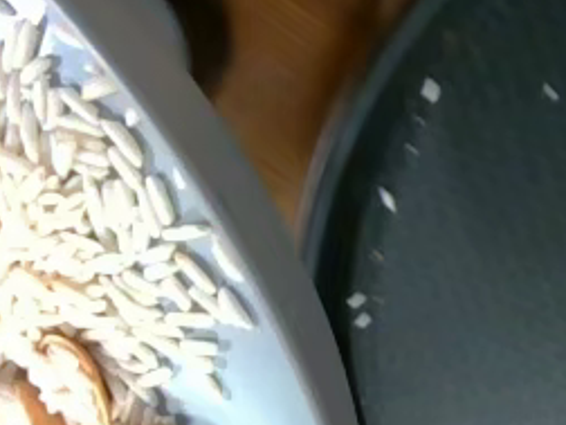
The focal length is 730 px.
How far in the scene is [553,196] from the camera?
0.727 ft

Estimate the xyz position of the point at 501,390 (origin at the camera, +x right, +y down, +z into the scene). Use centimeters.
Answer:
(7.7, 6.2, 24.8)

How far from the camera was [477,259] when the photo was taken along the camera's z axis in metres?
0.238

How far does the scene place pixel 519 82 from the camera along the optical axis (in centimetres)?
21.6

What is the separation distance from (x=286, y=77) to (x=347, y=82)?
0.022m

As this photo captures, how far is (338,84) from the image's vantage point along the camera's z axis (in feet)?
0.801

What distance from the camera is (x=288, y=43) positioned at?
24.7cm

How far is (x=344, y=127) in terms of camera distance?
0.230m

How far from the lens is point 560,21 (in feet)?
0.674

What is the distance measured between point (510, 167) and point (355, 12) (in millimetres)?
70

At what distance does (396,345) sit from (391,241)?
3.9 centimetres

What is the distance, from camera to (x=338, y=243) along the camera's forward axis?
251mm

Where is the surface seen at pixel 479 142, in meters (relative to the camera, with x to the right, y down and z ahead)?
(0.062, -0.022, 0.226)

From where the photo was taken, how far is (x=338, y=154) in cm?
23.4

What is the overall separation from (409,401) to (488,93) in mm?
116

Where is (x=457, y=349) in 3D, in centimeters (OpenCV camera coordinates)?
(6.2, 4.8, 25.1)

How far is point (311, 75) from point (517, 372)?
0.406ft

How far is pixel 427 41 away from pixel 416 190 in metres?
0.050
